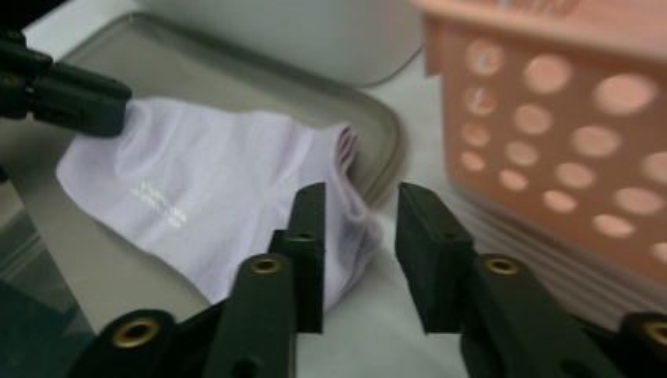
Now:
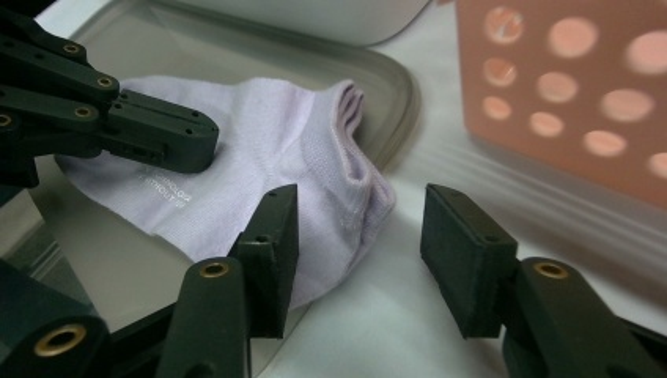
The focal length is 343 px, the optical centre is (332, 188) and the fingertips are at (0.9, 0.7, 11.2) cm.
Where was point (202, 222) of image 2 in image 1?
[200, 246]
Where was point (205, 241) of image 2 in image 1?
[205, 265]
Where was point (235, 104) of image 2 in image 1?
[236, 133]
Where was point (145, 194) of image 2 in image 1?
[138, 208]
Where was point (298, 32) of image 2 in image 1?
[297, 67]
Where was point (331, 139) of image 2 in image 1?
[330, 176]
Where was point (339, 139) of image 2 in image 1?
[337, 177]
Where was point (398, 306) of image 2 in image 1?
[382, 323]
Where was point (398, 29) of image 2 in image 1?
[391, 72]
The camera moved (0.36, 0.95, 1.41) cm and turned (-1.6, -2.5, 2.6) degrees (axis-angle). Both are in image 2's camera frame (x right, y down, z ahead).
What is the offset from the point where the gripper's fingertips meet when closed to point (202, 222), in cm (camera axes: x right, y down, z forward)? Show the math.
Same point in image 1: (200, 246)
Lens distortion: small
With the camera's turn undone = (200, 246) rotated by (1.6, 2.5, -2.6) degrees = (220, 241)
Disparity in y = 241 − 222 = 19 px
Pixels from centre = 241 − 188 = 53 px
Depth = (focal length × move down − pixels from centre × move ahead) / disparity = (343 × 0.95 − 53 × 1.41) / 19 = (325.85 − 74.73) / 19 = 251.12 / 19 = 13.2 cm
Right of the camera = (x − centre x) × depth / focal length = (202 − 332) × 13.2 / 343 = -5.0 cm
Down from the camera = (y − centre y) × depth / focal length = (222 − 188) × 13.2 / 343 = 1.3 cm
From the fingertips = (right, down, depth) − fingertips = (-5.0, 1.3, 13.2) − (0.9, 0.7, 11.2) = (-5.9, 0.6, 2.0) cm
Between the fingers? no
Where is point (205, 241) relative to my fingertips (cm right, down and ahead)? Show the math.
Same point in image 1: (205, 265)
Lens distortion: small
With the camera's turn undone = (205, 265) rotated by (1.6, 2.5, -2.6) degrees = (226, 259)
Disparity in x = 226 − 205 = 21 px
Pixels from centre = 226 − 332 = -106 px
Depth = (focal length × move right − pixels from centre × move ahead) / disparity = (343 × 0.36 − (-106) × 1.41) / 21 = (123.48 − (-149.46)) / 21 = 272.94 / 21 = 13.0 cm
Right of the camera = (x − centre x) × depth / focal length = (205 − 332) × 13.0 / 343 = -4.8 cm
Down from the camera = (y − centre y) × depth / focal length = (241 − 188) × 13.0 / 343 = 2.0 cm
From the fingertips = (right, down, depth) − fingertips = (-4.8, 2.0, 13.0) − (0.9, 0.7, 11.2) = (-5.7, 1.3, 1.8) cm
Between the fingers? no
